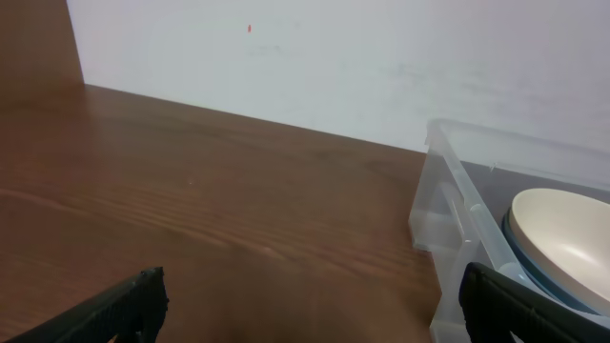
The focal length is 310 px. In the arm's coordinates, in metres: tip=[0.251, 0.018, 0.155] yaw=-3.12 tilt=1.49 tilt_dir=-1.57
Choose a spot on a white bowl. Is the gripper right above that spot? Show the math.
White bowl: at (559, 219)
Going straight down, the gripper lands: below the picture
Gap right in the picture ≈ 0.292 m
Gap up in the picture ≈ 0.193 m
Picture right, in the arm's axes = (cos(yaw), sin(yaw)) = (cos(-3.12), sin(-3.12)) = (-1.000, -0.022)
Picture up, in the arm's axes = (-sin(yaw), cos(yaw)) = (0.022, -1.000)
Move = gap right × picture right + gap up × picture up = 0.292 × (-1.000, -0.022) + 0.193 × (0.022, -1.000) = (-0.288, -0.199) m
New position = tip + move = (0.251, 0.018) + (-0.288, -0.199) = (-0.037, -0.181) m
Distance to move = √((-0.288)² + (-0.199)²) = 0.350 m
Lined up (within 0.02 m)? 0.350 ≥ 0.02, so no
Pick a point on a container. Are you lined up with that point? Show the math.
Container: at (488, 163)
Going straight down, the gripper lands: below the picture
Gap right in the picture ≈ 0.241 m
Gap up in the picture ≈ 0.269 m
Picture right, in the arm's axes = (cos(yaw), sin(yaw)) = (cos(-3.12), sin(-3.12)) = (-1.000, -0.022)
Picture up, in the arm's axes = (-sin(yaw), cos(yaw)) = (0.022, -1.000)
Move = gap right × picture right + gap up × picture up = 0.241 × (-1.000, -0.022) + 0.269 × (0.022, -1.000) = (-0.235, -0.274) m
New position = tip + move = (0.251, 0.018) + (-0.235, -0.274) = (0.016, -0.256) m
Distance to move = √((-0.235)² + (-0.274)²) = 0.361 m
Lined up (within 0.02 m)? 0.361 ≥ 0.02, so no
